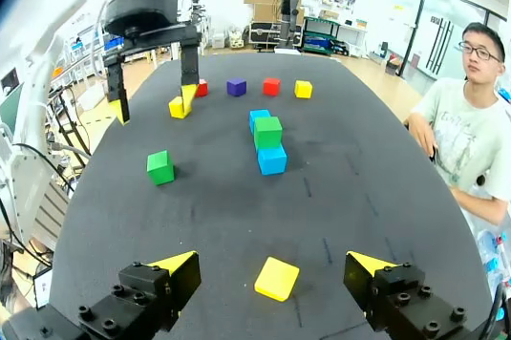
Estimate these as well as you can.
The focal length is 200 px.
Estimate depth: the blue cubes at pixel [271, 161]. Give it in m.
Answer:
0.249 m
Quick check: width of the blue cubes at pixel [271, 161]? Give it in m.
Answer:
0.034 m
